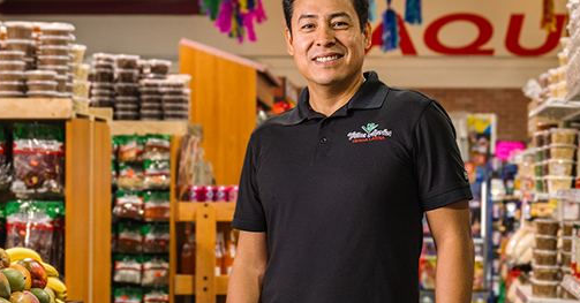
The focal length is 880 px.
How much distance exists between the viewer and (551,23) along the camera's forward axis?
34.3ft

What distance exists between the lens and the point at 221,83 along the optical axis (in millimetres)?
6508

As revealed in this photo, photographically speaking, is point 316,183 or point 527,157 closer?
point 316,183

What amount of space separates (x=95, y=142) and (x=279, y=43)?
26.9 ft

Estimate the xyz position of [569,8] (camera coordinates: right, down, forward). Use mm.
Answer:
(1439, -738, 4538)

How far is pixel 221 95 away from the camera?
21.4ft

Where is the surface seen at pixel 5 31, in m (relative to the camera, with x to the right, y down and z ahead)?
(-1.31, -0.55, 4.02)

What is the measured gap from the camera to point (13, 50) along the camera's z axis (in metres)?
3.88

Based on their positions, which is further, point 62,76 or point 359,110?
point 62,76

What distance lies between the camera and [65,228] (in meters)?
3.73

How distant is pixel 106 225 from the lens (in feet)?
14.3

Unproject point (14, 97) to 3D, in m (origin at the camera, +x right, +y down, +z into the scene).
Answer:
(-1.20, -0.24, 3.80)

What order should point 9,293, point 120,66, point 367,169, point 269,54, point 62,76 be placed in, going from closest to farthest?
point 367,169
point 9,293
point 62,76
point 120,66
point 269,54

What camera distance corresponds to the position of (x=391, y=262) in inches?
75.5

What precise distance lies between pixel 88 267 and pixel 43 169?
1.84 ft

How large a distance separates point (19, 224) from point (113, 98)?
2.21 metres

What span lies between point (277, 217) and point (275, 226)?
0.08 feet

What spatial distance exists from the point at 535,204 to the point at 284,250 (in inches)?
287

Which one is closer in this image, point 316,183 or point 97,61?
point 316,183

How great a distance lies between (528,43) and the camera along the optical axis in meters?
12.0

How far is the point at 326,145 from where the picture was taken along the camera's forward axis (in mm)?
1986

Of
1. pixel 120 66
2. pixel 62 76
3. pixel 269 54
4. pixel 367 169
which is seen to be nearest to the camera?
pixel 367 169

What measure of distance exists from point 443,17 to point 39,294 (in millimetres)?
10067
